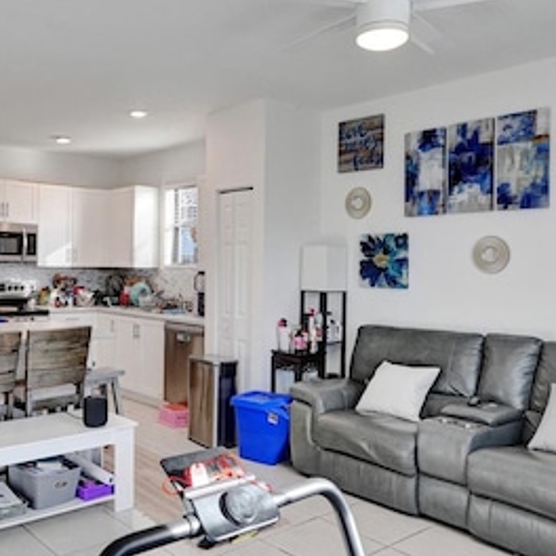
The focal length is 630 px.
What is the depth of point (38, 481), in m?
3.521
